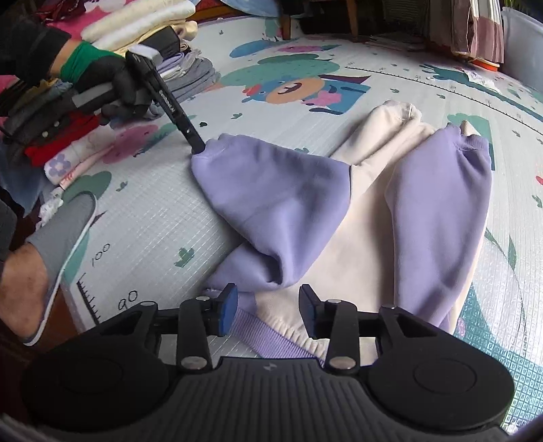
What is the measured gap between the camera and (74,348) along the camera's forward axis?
50 millimetres

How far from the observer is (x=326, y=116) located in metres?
0.385

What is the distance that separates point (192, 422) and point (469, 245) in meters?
0.231

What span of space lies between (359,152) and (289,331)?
22.3 cm

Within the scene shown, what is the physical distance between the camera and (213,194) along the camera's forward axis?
0.946 ft

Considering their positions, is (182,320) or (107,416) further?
(182,320)

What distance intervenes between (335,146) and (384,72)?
41.0 centimetres

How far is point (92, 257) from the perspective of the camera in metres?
0.278

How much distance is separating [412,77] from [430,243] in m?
0.569

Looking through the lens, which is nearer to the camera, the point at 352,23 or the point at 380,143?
the point at 380,143

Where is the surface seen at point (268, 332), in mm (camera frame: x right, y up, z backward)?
(1, -79, -183)

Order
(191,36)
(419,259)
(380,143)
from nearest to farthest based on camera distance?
(419,259), (380,143), (191,36)

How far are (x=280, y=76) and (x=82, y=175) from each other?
544 mm

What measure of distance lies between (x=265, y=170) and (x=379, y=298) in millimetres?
188

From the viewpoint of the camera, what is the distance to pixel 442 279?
15.8 cm

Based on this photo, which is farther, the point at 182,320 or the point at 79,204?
the point at 79,204

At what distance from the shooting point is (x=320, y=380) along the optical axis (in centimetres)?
5.0

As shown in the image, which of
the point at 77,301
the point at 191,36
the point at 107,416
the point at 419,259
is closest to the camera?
the point at 107,416

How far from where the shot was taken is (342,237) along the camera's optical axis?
0.744 feet

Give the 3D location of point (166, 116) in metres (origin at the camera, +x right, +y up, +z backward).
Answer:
(-0.246, 0.275, -0.538)

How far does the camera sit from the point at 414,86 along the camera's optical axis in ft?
1.475

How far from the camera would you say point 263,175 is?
0.285m

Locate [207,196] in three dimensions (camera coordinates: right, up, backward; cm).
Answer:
(-7.0, 3.9, -29.1)
